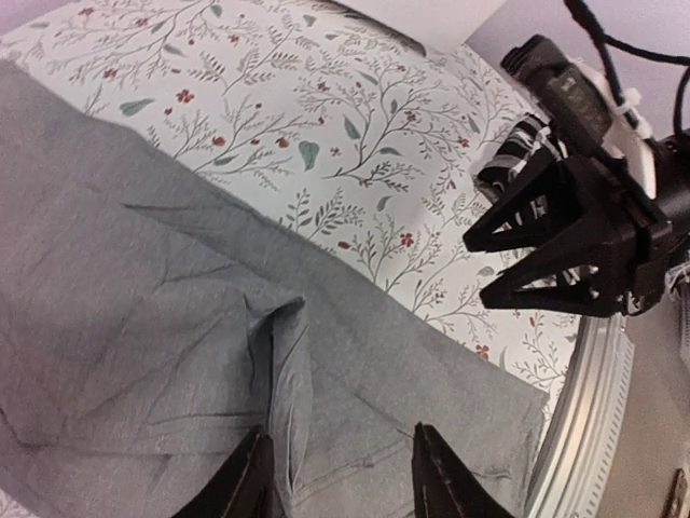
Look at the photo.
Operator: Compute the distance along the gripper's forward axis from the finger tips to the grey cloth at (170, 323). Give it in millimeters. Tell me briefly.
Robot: The grey cloth: 105 mm.
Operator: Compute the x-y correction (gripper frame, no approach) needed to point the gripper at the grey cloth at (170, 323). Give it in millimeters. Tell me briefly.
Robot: It's 105 mm left and 39 mm down.
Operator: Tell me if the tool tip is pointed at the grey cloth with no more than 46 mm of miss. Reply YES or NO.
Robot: NO.
